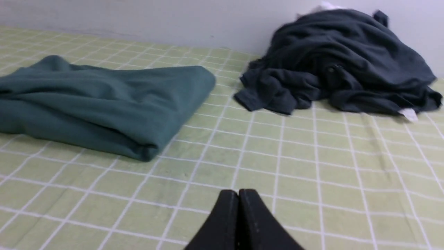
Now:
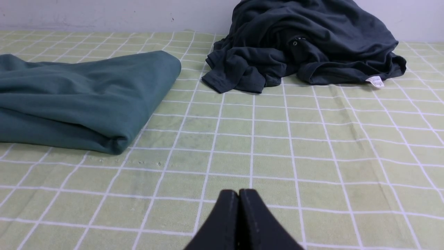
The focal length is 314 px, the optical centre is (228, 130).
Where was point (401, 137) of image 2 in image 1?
[433, 174]
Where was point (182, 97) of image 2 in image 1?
[213, 111]
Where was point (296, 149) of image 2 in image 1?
[323, 173]
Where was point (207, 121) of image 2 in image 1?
[235, 137]
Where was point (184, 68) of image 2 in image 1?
[217, 84]
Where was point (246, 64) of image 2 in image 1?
[279, 85]
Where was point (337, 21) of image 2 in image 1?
[376, 52]
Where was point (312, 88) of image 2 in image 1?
[343, 114]
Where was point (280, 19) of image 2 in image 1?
[317, 44]
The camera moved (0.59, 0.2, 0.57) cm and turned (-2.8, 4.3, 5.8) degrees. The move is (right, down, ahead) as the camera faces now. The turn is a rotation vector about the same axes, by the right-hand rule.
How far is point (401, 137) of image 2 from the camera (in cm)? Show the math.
Match in image 1: (433, 174)
Lens distortion: small
With the camera's turn undone = (433, 174) rotated by (2.8, -4.3, -5.8) degrees = (403, 138)
Shift in x = 403 − 401 = 2 px, too small to triangulate
Depth by eye ≈ 40.8 cm
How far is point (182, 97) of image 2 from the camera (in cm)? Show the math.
Match in image 1: (213, 111)
Lens distortion: small
With the camera's turn undone = (213, 111) rotated by (2.8, -4.3, -5.8) degrees = (187, 98)
Shift in x = 187 − 182 = 5 px, too small to triangulate
Depth by eye ≈ 48.8 cm
